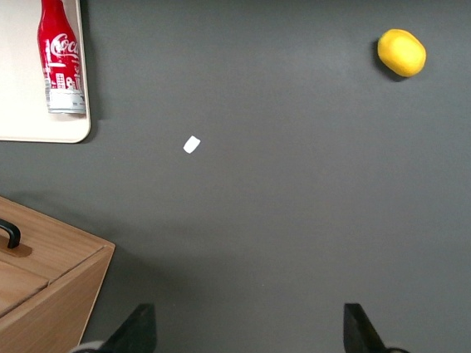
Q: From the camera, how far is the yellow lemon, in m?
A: Roughly 0.485 metres.
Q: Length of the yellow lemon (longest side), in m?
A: I make the yellow lemon about 0.081 metres.
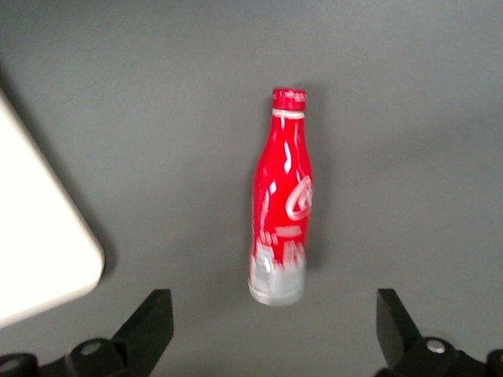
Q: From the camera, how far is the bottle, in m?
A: Roughly 0.278 metres.
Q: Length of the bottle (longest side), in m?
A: I make the bottle about 0.186 metres.
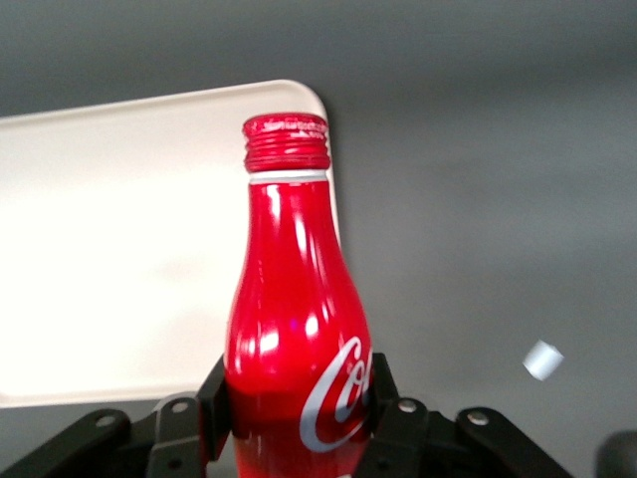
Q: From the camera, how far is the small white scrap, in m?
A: Roughly 0.337 metres.
